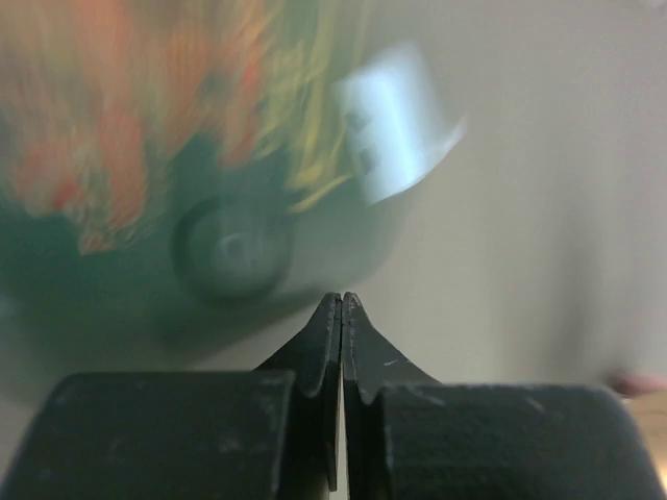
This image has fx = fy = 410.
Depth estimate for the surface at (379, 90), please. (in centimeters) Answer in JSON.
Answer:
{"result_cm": 16.8}
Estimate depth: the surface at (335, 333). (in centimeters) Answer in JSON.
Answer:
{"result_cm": 10.4}
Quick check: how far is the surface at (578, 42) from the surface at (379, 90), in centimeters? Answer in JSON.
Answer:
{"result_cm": 17.8}
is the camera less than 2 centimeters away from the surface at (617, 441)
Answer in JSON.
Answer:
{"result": false}
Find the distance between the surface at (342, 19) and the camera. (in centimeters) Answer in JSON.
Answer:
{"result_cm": 15.4}
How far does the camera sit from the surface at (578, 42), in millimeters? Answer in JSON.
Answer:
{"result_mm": 259}
